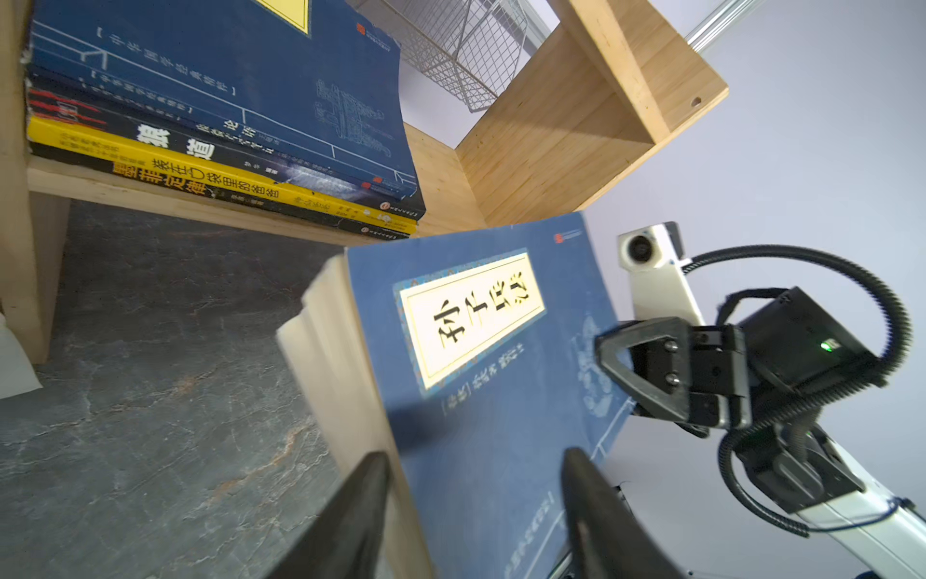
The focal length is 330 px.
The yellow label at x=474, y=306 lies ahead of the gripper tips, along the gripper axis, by 46 mm.
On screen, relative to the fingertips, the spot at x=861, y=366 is higher.
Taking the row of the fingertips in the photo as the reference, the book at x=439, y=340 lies above it.
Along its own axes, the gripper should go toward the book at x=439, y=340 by 9 mm left and 24 mm up.
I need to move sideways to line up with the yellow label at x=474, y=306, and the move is 4 mm right.
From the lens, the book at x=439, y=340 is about 107 mm away.
